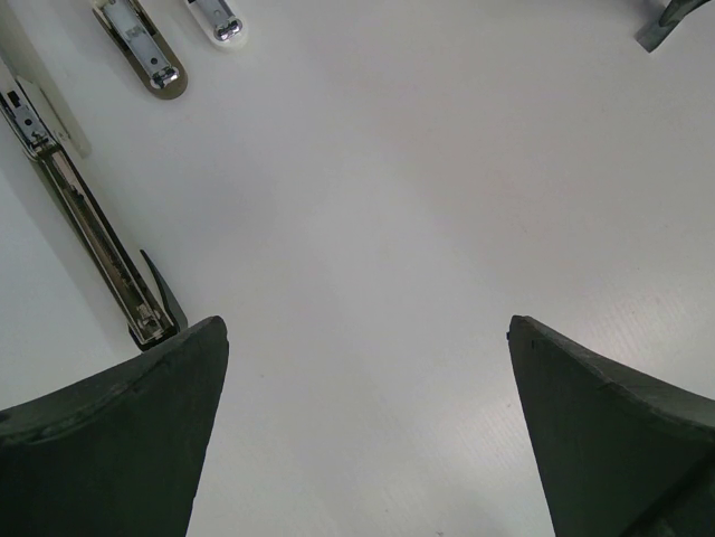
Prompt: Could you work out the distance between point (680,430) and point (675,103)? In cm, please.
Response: ~36.3 centimetres

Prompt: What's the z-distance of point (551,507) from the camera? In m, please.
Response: ~0.115 metres

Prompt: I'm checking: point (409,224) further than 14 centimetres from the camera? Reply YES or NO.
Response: YES

